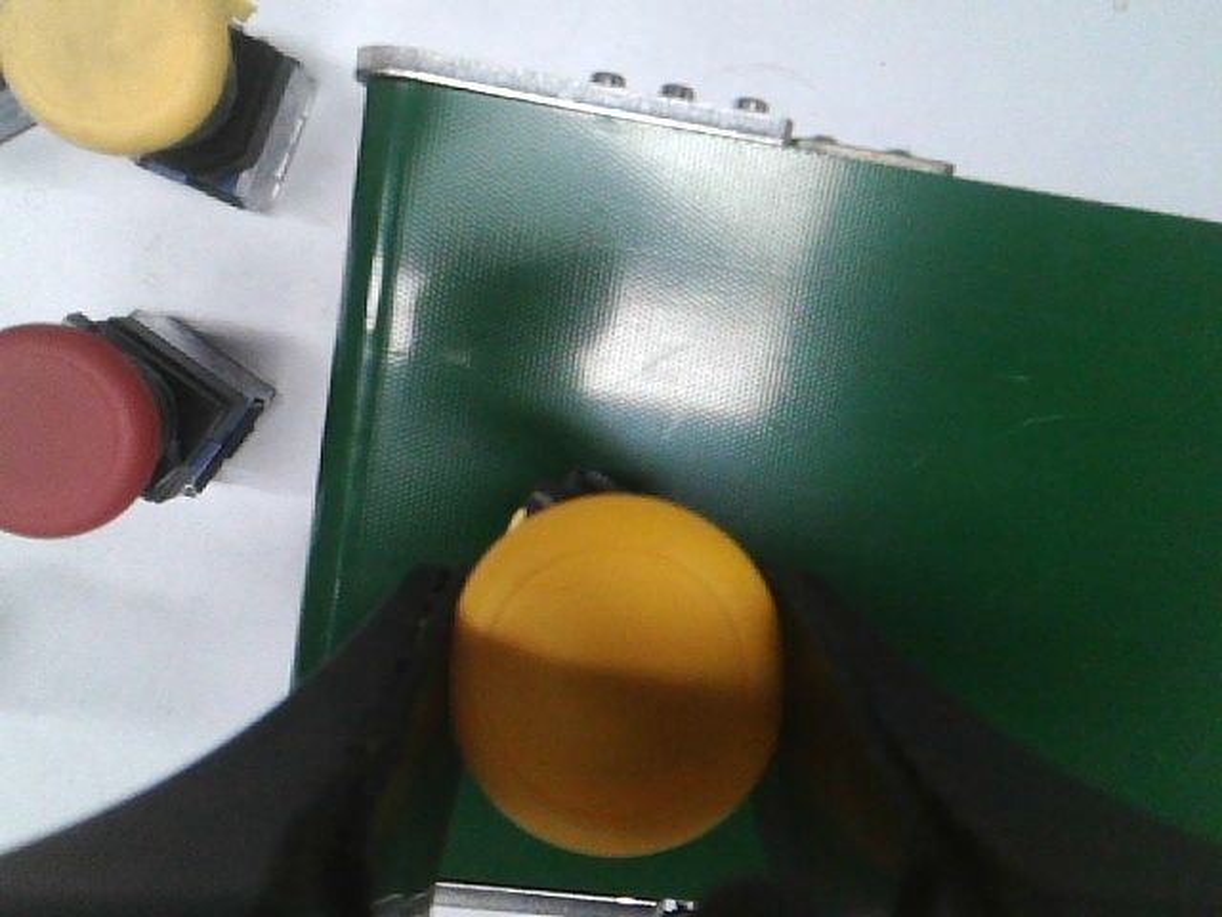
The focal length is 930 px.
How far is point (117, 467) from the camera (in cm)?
16.7
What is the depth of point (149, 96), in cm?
16.4
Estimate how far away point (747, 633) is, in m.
0.109
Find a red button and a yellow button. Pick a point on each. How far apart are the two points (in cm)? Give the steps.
Red button: pixel (79, 405), depth ≈ 16.6 cm
Yellow button: pixel (617, 658), depth ≈ 10.5 cm
Difference in the image plane ≈ 9.9 cm
Depth difference = 16.6 - 10.5 = 6.1 cm
Straight-line distance = √(difference in the image plane² + depth difference²) = √(9.9² + 6.1²) = 11.6 cm
